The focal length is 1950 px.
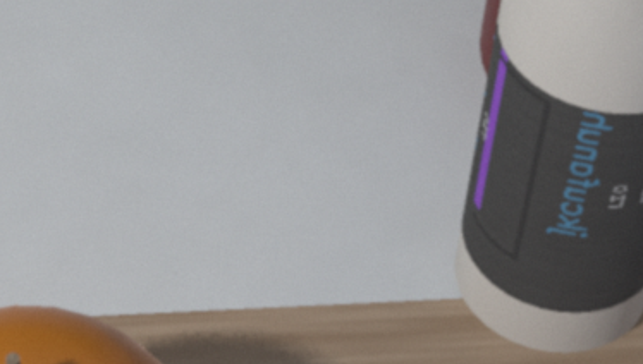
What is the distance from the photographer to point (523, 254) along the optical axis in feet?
1.410

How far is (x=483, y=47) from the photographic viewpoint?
509 mm

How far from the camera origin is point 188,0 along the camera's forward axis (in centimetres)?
52.2

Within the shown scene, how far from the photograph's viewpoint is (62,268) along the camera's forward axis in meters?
0.459

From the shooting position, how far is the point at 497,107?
0.411 metres

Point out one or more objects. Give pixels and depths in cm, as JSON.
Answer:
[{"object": "bottle", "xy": [600, 69], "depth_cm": 38.2}]
